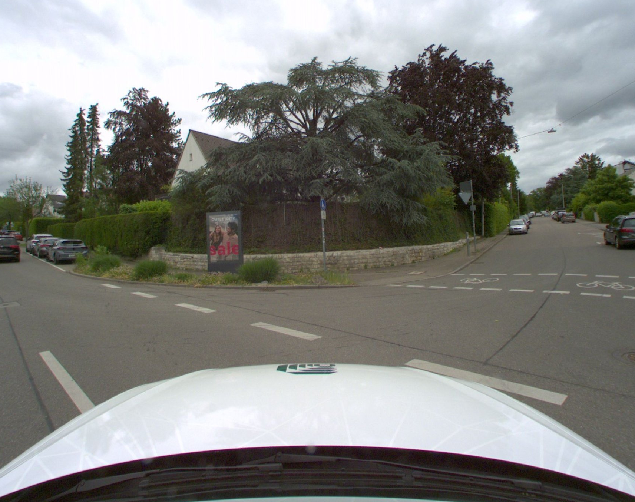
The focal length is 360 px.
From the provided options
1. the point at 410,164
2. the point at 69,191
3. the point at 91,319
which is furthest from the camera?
the point at 69,191

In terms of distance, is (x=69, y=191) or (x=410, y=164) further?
(x=69, y=191)

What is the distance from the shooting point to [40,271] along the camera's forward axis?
652 inches

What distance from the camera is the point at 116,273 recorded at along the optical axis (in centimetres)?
1399

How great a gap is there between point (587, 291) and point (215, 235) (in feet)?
36.8

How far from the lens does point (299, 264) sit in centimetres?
1599

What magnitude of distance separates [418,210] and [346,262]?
22.0 feet

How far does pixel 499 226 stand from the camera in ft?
132

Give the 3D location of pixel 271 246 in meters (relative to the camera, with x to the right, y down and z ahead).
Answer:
(-2.24, -0.25, 17.20)

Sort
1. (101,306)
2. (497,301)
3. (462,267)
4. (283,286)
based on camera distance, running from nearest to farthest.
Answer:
(497,301), (101,306), (283,286), (462,267)

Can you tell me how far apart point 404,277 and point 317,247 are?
481cm

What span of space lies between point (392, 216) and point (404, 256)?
7.38 feet

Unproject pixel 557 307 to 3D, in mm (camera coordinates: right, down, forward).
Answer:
(4374, 1009, 6882)

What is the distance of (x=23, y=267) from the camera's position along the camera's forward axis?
18492mm

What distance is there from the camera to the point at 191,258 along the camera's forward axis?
1708 centimetres

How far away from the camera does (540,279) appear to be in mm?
10422

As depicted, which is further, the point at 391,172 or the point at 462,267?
the point at 391,172

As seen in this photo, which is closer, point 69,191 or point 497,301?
point 497,301

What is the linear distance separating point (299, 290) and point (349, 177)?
694 centimetres

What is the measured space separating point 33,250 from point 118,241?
10.3 m

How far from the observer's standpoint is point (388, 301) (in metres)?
8.14

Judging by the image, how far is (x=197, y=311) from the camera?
7.35 m

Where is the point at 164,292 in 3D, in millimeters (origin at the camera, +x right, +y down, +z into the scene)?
(-4435, 1171, 10290)
